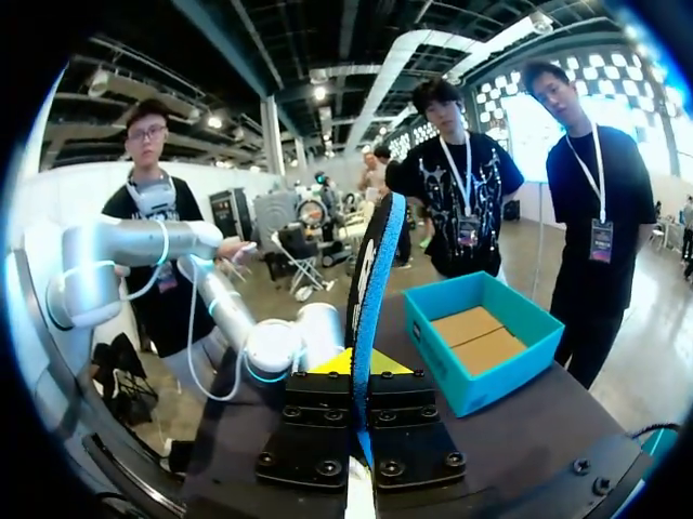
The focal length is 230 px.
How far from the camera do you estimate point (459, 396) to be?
36.6 cm

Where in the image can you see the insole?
(370, 281)

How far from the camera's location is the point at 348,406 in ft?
0.247

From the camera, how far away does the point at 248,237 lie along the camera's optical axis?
4623 millimetres

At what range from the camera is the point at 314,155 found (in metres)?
6.501

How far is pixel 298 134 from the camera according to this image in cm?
615.4

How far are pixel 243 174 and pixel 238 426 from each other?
6.208m

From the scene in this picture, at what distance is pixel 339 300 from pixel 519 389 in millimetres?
2262

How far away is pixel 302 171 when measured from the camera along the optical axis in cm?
630.3

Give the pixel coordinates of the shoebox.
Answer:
(476, 373)

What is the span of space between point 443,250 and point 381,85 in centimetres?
580.0

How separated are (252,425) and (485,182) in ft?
3.606

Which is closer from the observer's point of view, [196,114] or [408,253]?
[408,253]

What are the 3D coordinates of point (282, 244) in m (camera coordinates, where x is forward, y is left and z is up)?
(2.627, 0.957, 0.253)

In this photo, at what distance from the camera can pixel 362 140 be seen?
6.505m

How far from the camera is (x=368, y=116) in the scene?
5.913 m

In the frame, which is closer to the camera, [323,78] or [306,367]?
[306,367]

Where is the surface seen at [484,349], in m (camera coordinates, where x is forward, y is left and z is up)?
(0.540, -0.343, -0.235)

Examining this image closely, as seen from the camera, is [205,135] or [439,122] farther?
[205,135]
